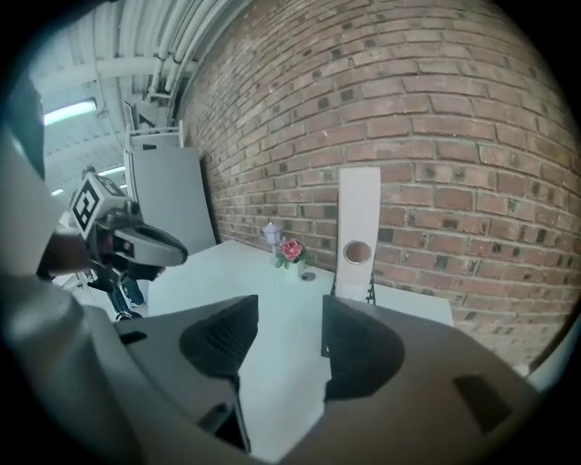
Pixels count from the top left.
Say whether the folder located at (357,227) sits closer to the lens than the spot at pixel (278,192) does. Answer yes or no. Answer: Yes
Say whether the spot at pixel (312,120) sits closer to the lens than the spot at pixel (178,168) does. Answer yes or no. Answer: Yes
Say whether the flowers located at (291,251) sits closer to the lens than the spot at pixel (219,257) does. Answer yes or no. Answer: Yes
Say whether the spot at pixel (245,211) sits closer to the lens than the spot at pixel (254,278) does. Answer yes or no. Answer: No
